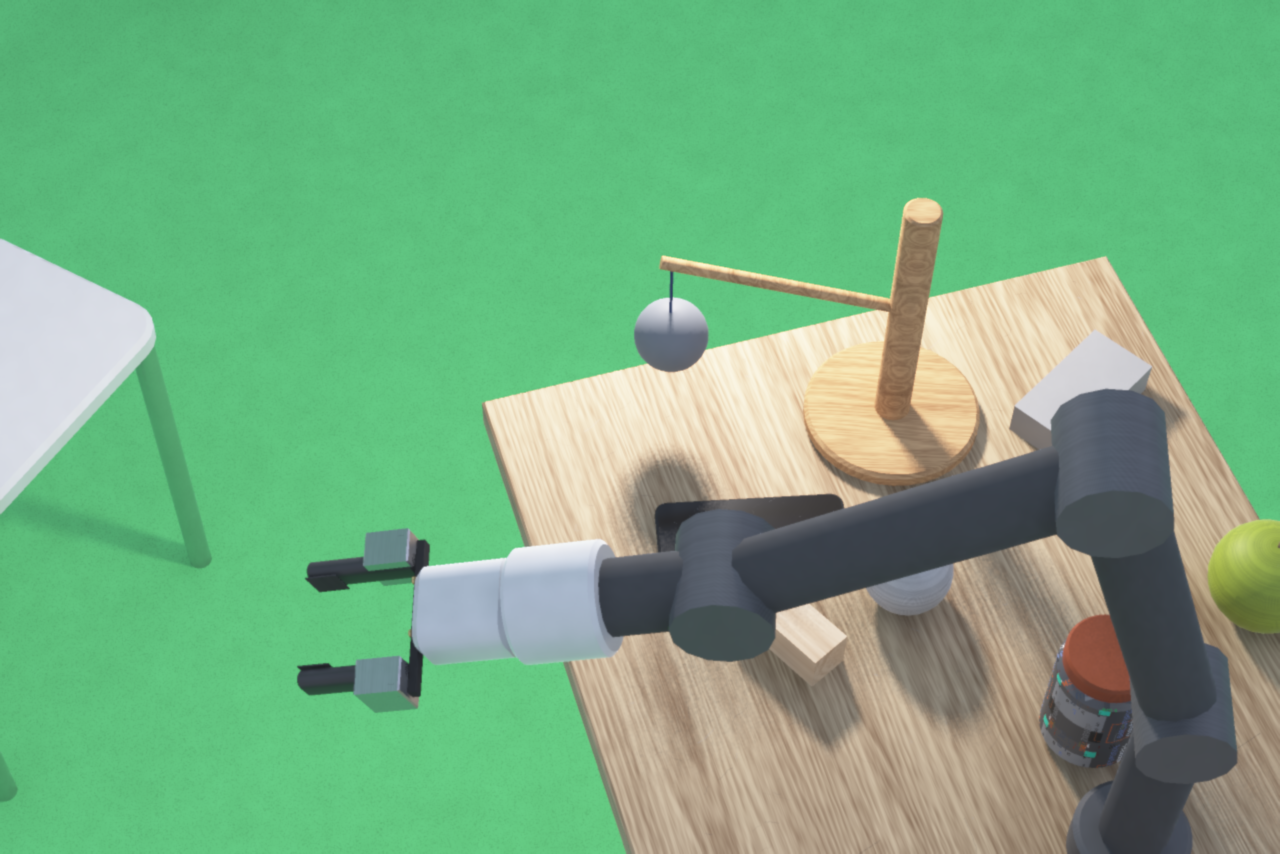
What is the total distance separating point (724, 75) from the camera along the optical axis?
3.297m

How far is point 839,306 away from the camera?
3.018 metres

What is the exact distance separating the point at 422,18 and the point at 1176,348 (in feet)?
4.140

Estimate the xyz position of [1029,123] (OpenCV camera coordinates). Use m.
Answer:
(0.583, -0.454, 3.239)

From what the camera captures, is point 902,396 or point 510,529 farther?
point 510,529

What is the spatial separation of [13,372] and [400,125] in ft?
3.331

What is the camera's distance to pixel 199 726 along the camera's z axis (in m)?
2.607

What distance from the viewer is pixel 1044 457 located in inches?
45.04

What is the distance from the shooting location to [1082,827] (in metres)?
1.455

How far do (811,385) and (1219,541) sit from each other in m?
0.334

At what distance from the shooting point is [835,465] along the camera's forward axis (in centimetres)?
167.4

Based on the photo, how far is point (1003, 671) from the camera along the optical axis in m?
1.569

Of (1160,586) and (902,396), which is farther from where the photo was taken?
(902,396)

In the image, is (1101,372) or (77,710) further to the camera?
(77,710)

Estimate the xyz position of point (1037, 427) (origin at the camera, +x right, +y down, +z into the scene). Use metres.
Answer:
(0.308, 0.000, 1.675)

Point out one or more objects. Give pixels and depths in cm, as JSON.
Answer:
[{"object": "ball", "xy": [671, 335], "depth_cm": 161.3}]

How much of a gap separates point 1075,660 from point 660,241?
1.709 meters

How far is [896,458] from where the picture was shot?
1.667 meters
